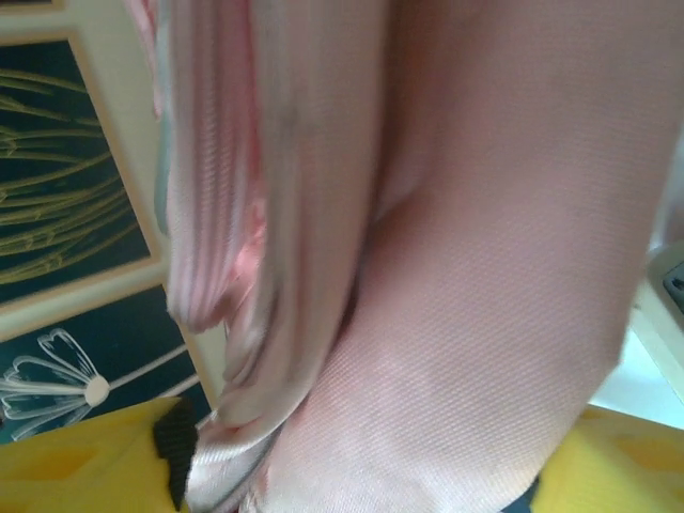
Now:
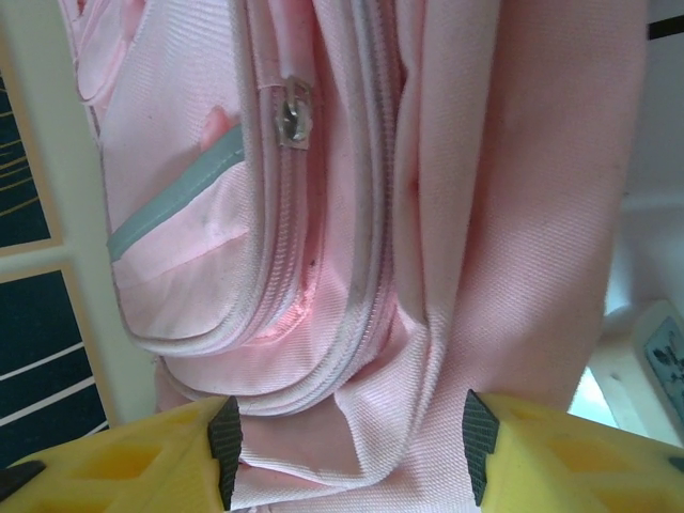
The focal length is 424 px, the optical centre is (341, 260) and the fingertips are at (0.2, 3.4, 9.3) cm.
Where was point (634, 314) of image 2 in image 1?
[660, 254]
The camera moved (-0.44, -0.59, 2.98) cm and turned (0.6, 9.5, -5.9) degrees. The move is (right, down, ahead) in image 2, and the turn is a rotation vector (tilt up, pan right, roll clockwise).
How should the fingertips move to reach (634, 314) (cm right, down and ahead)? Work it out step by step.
Match in image 1: (660, 254)
Lens distortion: small
Corrected for the turn = (660, 254) rotated by (-0.6, -9.5, 5.9) degrees = (560, 285)
Disparity in x = 560 − 634 = -74 px
Pixels from centre = 560 − 341 = 219 px
Depth = (focal length × move right − pixels from centre × move ahead) ÷ disparity = (424 × (-0.44) − 219 × 2.98) ÷ (-74) = (-186.56 − 652.62) ÷ (-74) = -839.18 ÷ (-74) = 11.3 cm
Right of the camera = (x − centre x) × depth ÷ focal length = (634 − 341) × 11.3 ÷ 424 = 7.8 cm
Down from the camera = (y − centre y) × depth ÷ focal length = (314 − 260) × 11.3 ÷ 424 = 1.4 cm
Offset = (right, down, depth) − fingertips = (7.8, 1.4, 11.3) − (0.2, 3.4, 9.3) = (7.6, -2.0, 2.0) cm
Between the fingers? no
